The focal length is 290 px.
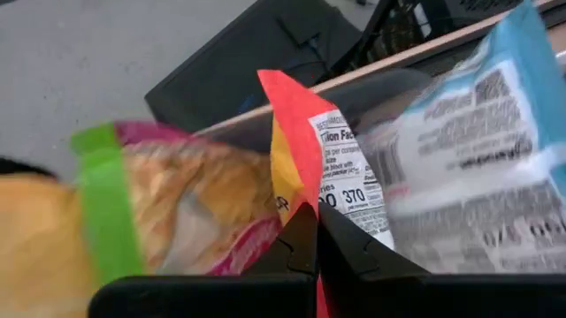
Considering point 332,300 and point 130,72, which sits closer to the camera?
point 332,300

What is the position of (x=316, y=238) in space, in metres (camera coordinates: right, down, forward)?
(0.008, 0.020, 0.076)

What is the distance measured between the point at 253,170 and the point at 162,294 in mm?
96

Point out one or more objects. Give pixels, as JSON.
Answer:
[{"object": "orange snack bag", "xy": [304, 145]}]

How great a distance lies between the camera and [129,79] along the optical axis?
3.651 feet

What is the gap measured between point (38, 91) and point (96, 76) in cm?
21.9

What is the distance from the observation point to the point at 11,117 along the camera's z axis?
1.058m

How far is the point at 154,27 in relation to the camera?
45.44 inches

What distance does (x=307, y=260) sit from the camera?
0.064m

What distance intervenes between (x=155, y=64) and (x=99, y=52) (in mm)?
225

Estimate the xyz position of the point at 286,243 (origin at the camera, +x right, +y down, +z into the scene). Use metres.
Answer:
(0.000, 0.020, 0.072)

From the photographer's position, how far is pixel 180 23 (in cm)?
116.5

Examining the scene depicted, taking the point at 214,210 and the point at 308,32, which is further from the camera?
the point at 308,32

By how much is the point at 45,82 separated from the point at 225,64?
90.0 centimetres

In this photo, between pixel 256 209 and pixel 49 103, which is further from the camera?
pixel 49 103

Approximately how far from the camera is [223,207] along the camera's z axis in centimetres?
11.9

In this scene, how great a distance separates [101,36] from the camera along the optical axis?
113.4cm

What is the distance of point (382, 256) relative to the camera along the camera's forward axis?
6.4 centimetres
